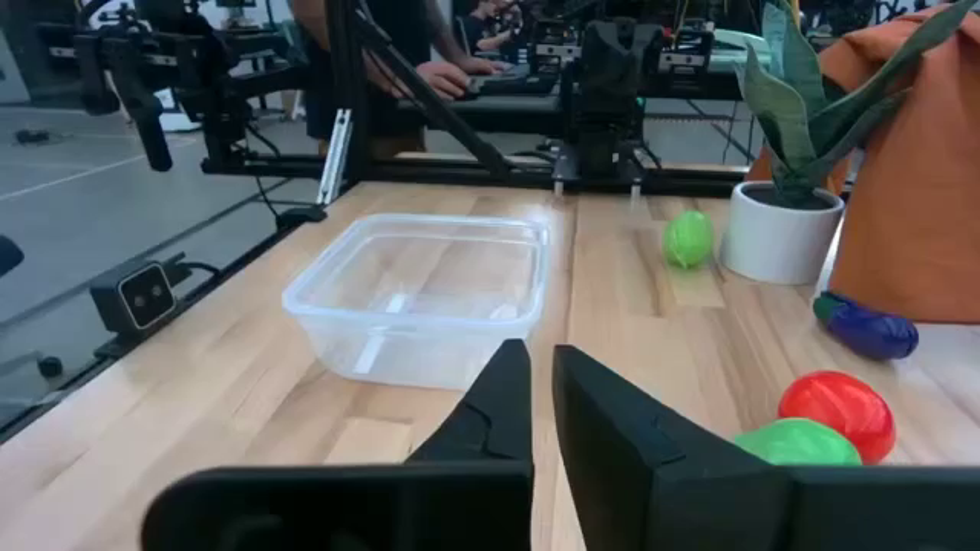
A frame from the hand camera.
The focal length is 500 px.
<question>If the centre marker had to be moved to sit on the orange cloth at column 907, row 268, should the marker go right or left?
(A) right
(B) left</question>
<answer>A</answer>
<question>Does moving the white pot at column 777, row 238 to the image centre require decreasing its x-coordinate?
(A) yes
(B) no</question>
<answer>A</answer>
